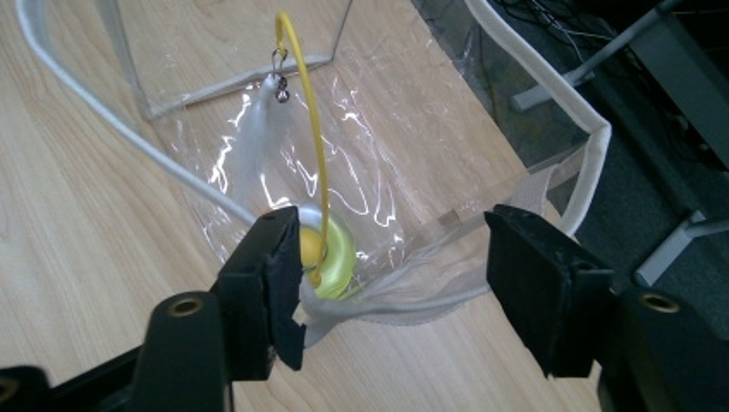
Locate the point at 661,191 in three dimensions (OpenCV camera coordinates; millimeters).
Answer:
(1275, -61, 1591)

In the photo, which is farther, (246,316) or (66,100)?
(66,100)

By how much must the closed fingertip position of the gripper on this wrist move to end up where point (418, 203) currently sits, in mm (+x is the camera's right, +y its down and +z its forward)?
(48, -9, 280)

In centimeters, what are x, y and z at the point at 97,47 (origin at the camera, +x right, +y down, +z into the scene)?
(-24.4, -14.5, 34.0)

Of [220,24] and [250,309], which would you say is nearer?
[250,309]

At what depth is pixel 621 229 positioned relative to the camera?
144.9cm

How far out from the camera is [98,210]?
298mm

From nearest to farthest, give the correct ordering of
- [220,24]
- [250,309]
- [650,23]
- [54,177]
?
[250,309] → [54,177] → [220,24] → [650,23]

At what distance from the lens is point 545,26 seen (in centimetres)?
172.1

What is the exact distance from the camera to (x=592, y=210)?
143.5 centimetres

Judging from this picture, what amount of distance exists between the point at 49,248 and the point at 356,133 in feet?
0.917

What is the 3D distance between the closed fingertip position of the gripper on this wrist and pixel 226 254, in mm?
243

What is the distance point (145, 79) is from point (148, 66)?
0.051ft

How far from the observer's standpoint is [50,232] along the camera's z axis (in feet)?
0.930

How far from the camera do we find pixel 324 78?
404 mm

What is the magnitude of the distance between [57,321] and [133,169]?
0.128 metres

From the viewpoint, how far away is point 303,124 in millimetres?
379

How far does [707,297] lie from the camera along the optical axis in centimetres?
147.6

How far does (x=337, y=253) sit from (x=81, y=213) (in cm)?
20.7

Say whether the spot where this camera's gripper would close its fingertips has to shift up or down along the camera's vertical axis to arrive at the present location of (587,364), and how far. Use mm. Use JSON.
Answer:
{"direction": "down", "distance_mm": 25}

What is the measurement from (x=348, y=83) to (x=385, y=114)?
0.054 metres

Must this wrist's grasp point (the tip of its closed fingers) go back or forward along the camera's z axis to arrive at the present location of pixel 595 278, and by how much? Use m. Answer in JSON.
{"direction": "back", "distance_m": 0.046}

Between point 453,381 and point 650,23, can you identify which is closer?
point 453,381

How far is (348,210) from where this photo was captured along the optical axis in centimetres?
36.4

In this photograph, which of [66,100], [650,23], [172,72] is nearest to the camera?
[66,100]

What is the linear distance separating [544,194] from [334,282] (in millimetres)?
182

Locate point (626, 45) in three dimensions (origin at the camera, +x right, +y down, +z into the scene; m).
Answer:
(1.030, -0.629, 1.453)
